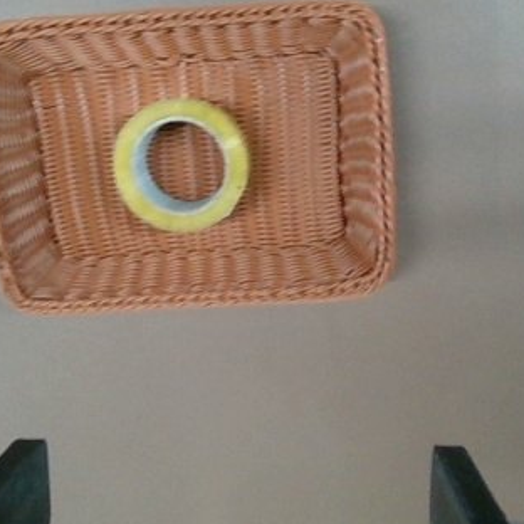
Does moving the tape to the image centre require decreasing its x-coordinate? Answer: No.
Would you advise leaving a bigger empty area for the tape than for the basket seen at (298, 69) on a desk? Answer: No.
